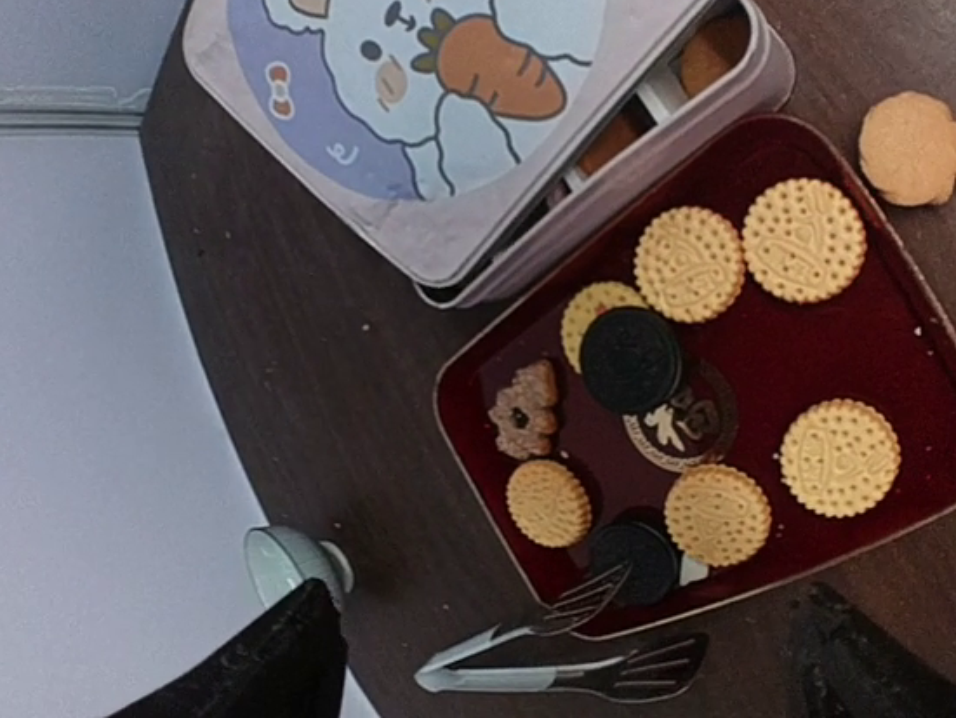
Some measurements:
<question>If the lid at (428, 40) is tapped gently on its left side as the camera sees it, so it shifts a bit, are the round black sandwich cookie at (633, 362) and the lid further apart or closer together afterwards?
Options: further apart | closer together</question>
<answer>closer together</answer>
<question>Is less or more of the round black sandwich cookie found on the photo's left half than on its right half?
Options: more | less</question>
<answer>less</answer>
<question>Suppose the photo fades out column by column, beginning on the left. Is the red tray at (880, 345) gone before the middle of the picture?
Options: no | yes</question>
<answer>no</answer>
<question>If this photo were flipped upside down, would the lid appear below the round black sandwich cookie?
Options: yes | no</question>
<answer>yes</answer>
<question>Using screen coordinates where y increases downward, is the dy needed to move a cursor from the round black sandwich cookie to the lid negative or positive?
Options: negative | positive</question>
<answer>negative</answer>
